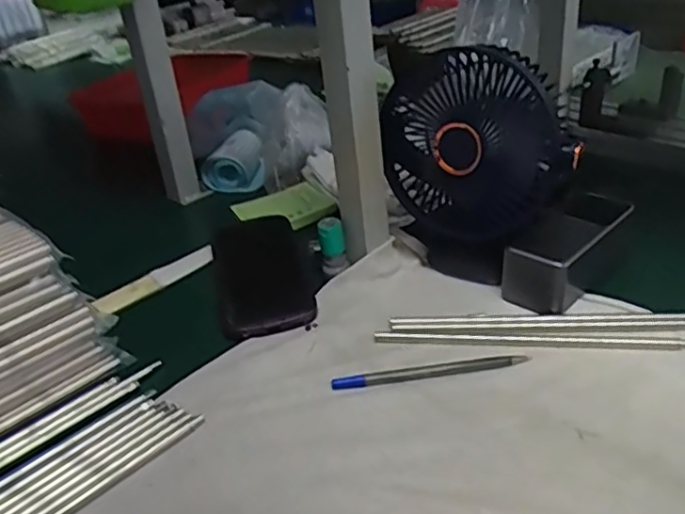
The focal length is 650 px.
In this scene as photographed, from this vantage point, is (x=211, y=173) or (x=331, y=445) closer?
(x=331, y=445)

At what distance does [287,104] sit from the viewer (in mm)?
754

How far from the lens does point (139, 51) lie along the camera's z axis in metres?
0.71

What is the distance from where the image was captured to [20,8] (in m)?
2.03

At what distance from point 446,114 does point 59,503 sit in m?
0.38

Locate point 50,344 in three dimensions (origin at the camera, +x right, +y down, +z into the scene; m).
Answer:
(-0.208, 0.062, 0.466)

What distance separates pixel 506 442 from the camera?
40.6 centimetres

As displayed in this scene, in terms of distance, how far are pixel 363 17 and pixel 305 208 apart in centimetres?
25.9

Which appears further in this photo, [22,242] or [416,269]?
[416,269]

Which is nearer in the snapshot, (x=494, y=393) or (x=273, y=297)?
(x=494, y=393)

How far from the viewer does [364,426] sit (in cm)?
43.6

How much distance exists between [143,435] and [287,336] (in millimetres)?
134

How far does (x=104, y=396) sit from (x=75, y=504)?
0.09 meters

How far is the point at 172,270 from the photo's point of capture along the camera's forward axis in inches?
25.26

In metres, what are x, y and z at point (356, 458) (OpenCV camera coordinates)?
(0.009, 0.128, 0.415)

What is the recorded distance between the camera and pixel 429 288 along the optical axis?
22.07 inches

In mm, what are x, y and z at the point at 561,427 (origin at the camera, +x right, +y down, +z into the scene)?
(138, 107, 412)

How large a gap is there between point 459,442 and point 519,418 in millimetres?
44

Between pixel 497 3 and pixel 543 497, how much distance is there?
476mm

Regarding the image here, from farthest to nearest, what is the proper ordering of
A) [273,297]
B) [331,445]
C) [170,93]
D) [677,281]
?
[170,93] → [273,297] → [677,281] → [331,445]

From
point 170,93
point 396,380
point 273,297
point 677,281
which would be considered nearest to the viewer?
point 396,380

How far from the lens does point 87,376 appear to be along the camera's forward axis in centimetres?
49.5

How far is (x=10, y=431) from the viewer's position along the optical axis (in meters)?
0.46
